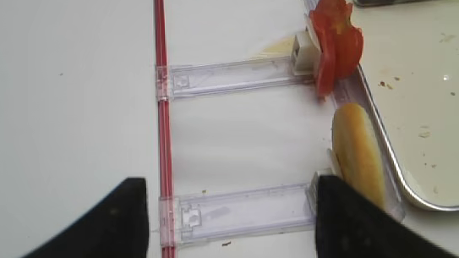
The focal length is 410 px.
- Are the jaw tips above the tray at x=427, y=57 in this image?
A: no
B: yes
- A
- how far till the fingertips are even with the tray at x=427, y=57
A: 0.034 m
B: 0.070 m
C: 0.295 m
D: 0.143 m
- C
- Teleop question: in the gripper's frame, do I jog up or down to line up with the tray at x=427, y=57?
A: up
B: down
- B
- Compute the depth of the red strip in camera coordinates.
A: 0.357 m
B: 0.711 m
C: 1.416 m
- A
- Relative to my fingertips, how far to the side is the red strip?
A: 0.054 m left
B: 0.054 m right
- A
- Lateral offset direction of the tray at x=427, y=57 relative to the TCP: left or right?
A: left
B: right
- B
